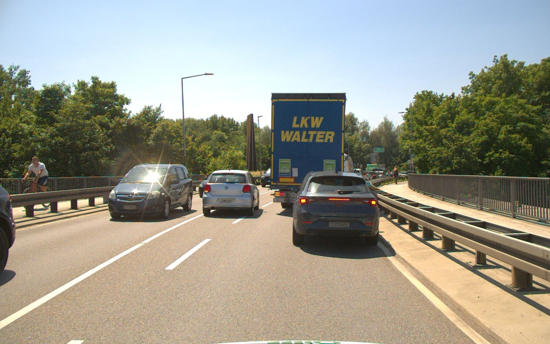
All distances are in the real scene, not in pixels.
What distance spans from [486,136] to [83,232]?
44608mm

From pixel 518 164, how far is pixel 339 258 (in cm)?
4538

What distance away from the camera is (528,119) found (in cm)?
5216

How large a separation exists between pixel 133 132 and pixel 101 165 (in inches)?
136

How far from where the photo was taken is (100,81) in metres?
39.5

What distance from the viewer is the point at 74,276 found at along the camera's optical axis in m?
6.41

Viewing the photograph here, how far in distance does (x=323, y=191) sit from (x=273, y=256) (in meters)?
1.57

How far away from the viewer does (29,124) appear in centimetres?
4004

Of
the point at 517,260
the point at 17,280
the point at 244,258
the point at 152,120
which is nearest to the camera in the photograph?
the point at 517,260

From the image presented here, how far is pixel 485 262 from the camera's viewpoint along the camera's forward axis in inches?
264

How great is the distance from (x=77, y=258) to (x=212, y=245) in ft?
7.98

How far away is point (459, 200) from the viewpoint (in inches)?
637

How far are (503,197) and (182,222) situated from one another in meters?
8.67

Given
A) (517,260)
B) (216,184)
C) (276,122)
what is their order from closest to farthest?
(517,260) → (216,184) → (276,122)

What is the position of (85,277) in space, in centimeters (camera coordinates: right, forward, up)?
(-266, 635, -142)

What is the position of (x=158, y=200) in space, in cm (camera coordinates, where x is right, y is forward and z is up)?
(-361, 1384, -89)

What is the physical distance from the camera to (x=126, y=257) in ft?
25.7

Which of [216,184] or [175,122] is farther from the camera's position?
[175,122]

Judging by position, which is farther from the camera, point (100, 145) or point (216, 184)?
point (100, 145)

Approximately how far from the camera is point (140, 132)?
35.2 meters

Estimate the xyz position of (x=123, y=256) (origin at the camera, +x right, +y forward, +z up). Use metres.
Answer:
(-2.67, 7.90, -1.42)

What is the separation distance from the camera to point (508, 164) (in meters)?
45.6

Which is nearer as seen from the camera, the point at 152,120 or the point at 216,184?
the point at 216,184
